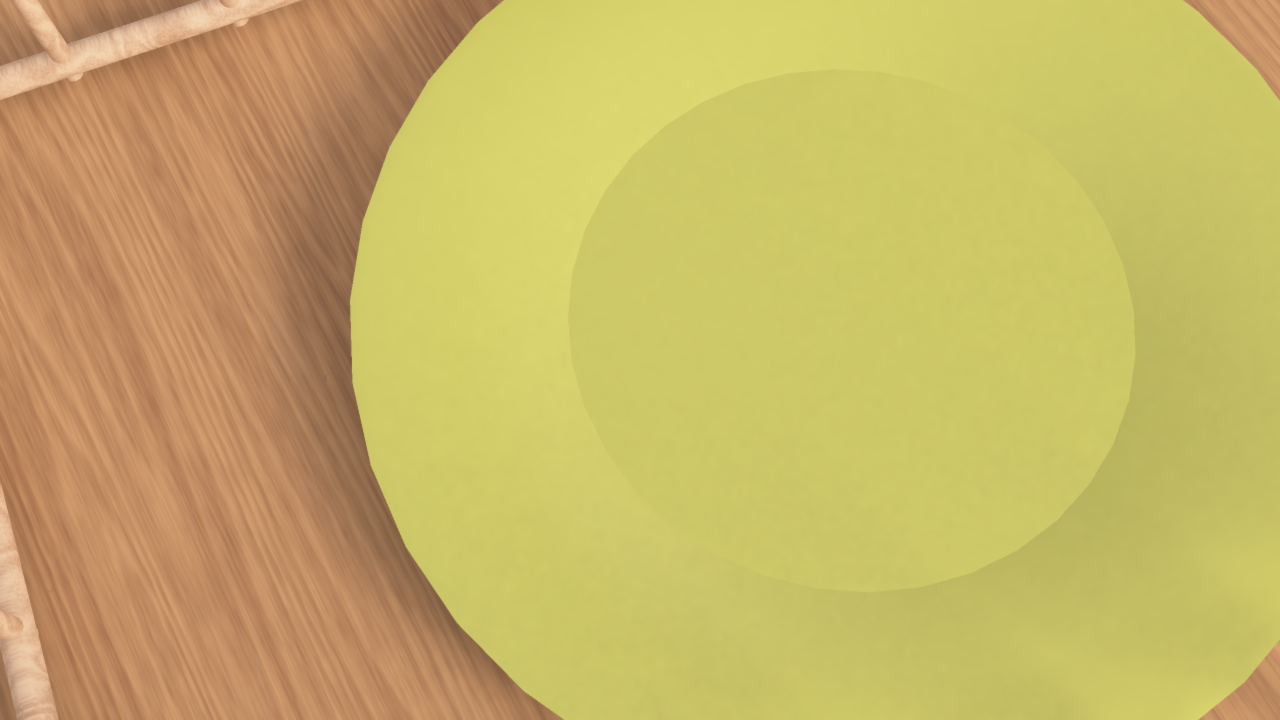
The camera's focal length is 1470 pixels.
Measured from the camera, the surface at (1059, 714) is 31.4 centimetres away.
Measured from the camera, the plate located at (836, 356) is 35.5 centimetres away.
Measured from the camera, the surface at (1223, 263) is 35.5 centimetres away.
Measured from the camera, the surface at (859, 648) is 32.5 centimetres away.
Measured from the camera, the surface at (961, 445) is 34.6 centimetres away.
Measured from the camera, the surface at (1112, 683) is 31.7 centimetres away.
